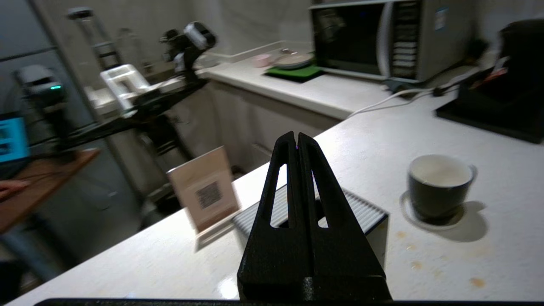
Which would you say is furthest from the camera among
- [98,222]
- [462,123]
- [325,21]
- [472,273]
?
[98,222]

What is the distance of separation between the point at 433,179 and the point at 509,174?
0.198 m

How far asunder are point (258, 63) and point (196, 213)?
4.030 feet

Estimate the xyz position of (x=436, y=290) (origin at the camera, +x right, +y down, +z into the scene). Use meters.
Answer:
(0.226, 0.186, 0.383)

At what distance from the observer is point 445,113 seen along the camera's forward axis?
0.749 meters

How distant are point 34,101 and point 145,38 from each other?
1.195 metres

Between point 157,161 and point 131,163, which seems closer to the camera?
point 157,161

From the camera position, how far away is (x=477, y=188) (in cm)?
52.7

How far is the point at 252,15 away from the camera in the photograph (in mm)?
1747

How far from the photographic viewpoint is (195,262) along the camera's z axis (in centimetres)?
48.6

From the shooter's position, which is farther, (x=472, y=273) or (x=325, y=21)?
(x=325, y=21)

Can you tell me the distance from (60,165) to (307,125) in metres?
0.986

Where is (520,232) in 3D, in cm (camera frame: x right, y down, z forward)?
(38.9, 12.0, 43.5)

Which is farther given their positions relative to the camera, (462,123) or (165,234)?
(462,123)

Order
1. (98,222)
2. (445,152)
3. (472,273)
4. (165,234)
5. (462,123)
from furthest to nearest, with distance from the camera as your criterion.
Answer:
(98,222)
(462,123)
(445,152)
(165,234)
(472,273)

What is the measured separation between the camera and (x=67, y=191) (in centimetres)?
150.3

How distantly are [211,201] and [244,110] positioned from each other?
1131 millimetres

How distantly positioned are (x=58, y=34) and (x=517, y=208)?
191.3 centimetres

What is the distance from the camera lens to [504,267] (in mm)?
393

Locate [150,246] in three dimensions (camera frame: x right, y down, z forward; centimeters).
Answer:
(-24.0, 17.5, 53.9)

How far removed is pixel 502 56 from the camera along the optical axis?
74.9 cm

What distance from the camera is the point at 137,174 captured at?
186.1 cm

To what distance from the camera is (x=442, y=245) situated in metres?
0.440
